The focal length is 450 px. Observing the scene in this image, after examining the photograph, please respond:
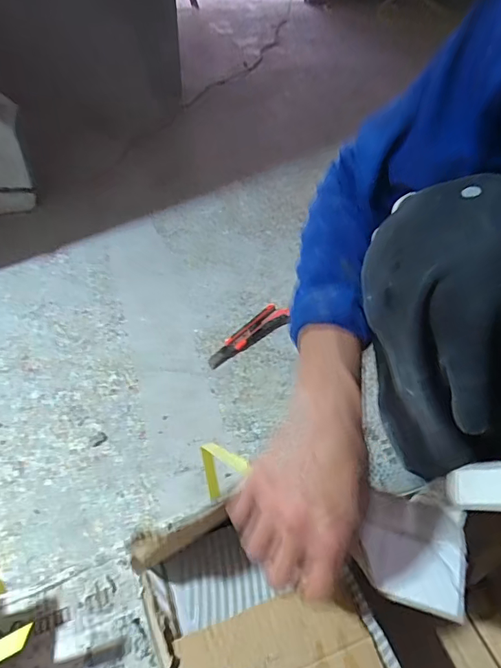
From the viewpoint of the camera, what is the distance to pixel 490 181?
25.7 cm

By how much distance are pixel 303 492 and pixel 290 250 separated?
0.748 metres

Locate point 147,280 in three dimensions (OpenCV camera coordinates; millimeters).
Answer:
(-202, -105, 886)

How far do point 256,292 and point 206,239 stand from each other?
202mm

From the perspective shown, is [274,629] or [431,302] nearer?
[431,302]

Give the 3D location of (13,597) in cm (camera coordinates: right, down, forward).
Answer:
(-18.6, 20.7, 35.7)

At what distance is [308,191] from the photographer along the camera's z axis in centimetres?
115.7

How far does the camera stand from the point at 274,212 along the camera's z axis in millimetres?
1079

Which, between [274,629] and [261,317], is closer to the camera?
[274,629]

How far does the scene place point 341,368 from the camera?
34.1 centimetres

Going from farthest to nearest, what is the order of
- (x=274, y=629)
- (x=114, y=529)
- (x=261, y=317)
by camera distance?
(x=261, y=317) > (x=114, y=529) > (x=274, y=629)

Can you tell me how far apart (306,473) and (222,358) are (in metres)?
0.446

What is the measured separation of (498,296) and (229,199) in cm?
90.8

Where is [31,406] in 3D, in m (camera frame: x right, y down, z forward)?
(-0.318, 0.106, 0.657)

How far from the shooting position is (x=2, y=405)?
658 mm

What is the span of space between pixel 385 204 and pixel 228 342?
445 mm

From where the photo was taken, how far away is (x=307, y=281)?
14.78 inches

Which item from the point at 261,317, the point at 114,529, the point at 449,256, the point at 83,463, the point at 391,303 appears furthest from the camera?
the point at 261,317

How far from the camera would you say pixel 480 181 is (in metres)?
0.259

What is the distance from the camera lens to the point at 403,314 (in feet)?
0.911

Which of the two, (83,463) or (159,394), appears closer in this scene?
(83,463)

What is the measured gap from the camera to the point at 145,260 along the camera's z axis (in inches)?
36.76

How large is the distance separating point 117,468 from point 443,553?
404 millimetres
